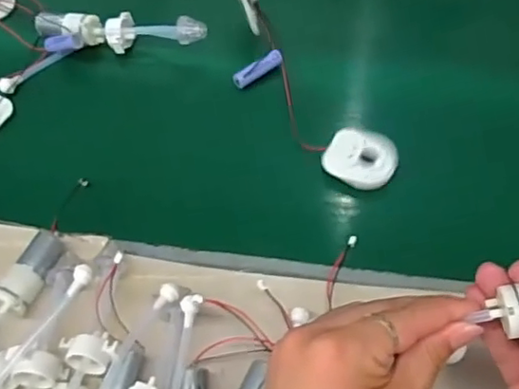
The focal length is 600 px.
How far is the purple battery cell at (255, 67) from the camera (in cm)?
55.2
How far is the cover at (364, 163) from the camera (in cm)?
50.0
